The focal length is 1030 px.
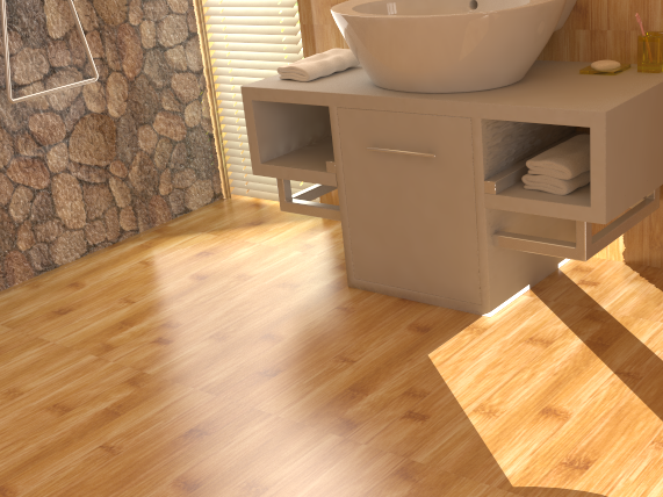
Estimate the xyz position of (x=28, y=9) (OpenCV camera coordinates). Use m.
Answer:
(-0.91, -0.72, 3.17)

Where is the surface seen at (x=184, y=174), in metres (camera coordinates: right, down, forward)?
(-0.53, -0.26, 3.75)

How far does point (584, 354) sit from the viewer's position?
2444 mm

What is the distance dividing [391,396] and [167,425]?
0.52m

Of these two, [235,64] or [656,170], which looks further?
[235,64]

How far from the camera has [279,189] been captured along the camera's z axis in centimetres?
309

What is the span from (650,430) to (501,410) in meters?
0.32

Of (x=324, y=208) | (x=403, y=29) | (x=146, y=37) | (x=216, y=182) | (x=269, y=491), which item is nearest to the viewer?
(x=269, y=491)

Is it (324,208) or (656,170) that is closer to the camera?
(656,170)

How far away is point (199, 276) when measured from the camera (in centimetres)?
320

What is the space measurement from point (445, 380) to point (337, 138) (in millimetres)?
790

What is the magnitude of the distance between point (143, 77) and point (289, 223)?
70 cm

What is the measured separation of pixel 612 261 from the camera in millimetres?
2966

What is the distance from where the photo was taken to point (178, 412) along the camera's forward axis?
2386 mm

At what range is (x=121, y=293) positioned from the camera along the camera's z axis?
124 inches

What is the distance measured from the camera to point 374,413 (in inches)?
89.9

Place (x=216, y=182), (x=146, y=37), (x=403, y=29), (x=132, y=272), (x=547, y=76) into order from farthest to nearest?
1. (x=216, y=182)
2. (x=146, y=37)
3. (x=132, y=272)
4. (x=547, y=76)
5. (x=403, y=29)

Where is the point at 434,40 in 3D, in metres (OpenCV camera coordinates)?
(0.25, -0.51, 2.53)

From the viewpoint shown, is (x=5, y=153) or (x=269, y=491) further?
(x=5, y=153)

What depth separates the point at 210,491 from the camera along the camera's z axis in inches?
81.1

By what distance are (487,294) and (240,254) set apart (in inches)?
38.3

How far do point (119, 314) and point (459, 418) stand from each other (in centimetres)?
119

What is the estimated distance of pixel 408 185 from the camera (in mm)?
2727
